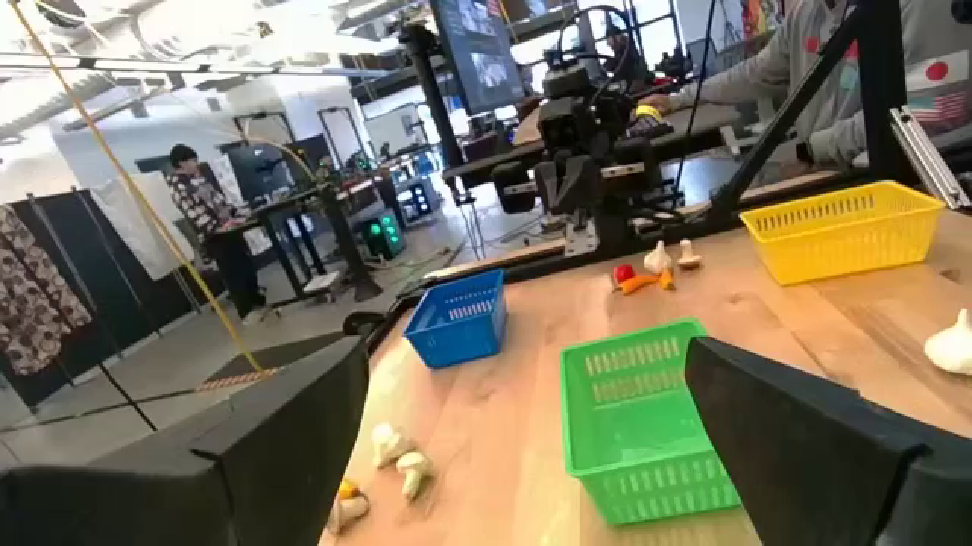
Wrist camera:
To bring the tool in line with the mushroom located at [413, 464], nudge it left.
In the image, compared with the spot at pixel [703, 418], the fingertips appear higher.
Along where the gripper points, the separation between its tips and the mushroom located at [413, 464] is 22 centimeters.
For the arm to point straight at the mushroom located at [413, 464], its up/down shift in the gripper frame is 22 centimeters down.
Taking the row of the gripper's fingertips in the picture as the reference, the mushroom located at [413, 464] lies below it.
